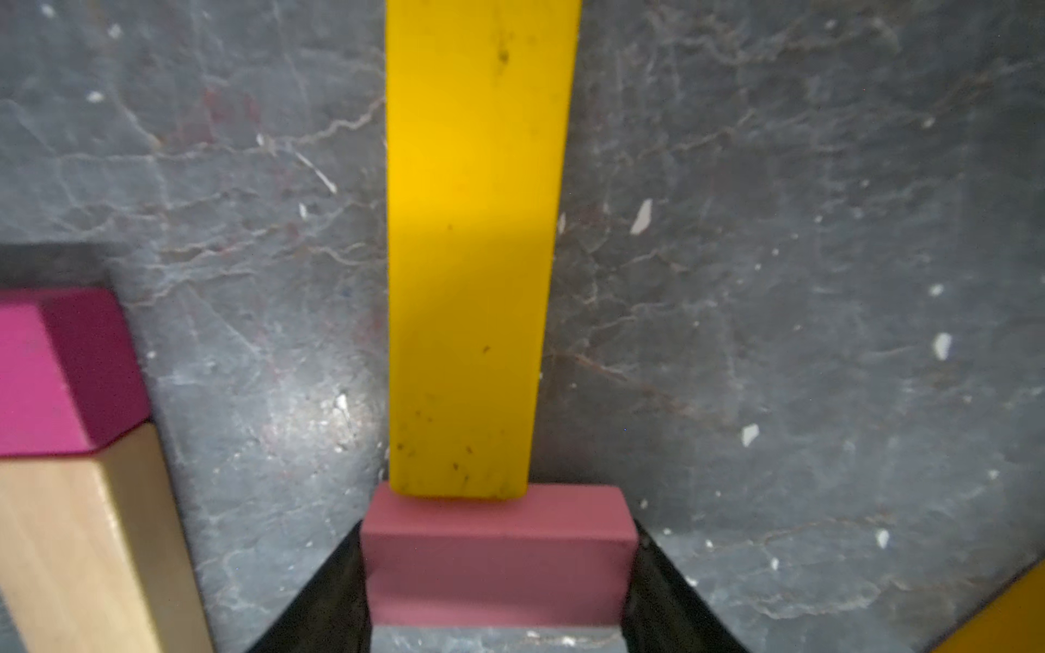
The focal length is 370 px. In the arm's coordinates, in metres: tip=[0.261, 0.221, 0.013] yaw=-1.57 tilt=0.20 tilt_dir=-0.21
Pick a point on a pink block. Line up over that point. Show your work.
Pink block: at (498, 565)
Spot straight below the gripper: (508, 535)
Gap right in the image: about -0.003 m
Gap up in the image: about 0.007 m, ignoring height (the point only appears below the landing spot because of the viewpoint)
Image right, in the arm's axes = (cos(yaw), sin(yaw)) = (cos(-1.57), sin(-1.57)) = (0.001, -1.000)
Image up, in the arm's axes = (-sin(yaw), cos(yaw)) = (1.000, 0.001)
Move = gap right * image right + gap up * image up = -0.003 * (0.001, -1.000) + 0.007 * (1.000, 0.001) = (0.007, 0.003) m
Target = tip + move = (0.261, 0.221) + (0.007, 0.003) = (0.268, 0.224) m
Length of the move = sqrt(0.007^2 + 0.003^2) = 0.008 m
Lined up to begin with (within 0.02 m)? 0.008 < 0.02, so yes
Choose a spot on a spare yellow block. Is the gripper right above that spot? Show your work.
Spare yellow block: at (469, 253)
Spot straight below the gripper: (508, 535)
Gap right in the image: about -0.008 m
Gap up in the image: about 0.069 m
Image right, in the arm's axes = (cos(yaw), sin(yaw)) = (cos(-1.57), sin(-1.57)) = (0.001, -1.000)
Image up, in the arm's axes = (-sin(yaw), cos(yaw)) = (1.000, 0.001)
Move = gap right * image right + gap up * image up = -0.008 * (0.001, -1.000) + 0.069 * (1.000, 0.001) = (0.069, 0.008) m
Target = tip + move = (0.261, 0.221) + (0.069, 0.008) = (0.330, 0.229) m
Length of the move = sqrt(0.069^2 + 0.008^2) = 0.069 m
Lined up (within 0.02 m)? 0.069 >= 0.02, so no
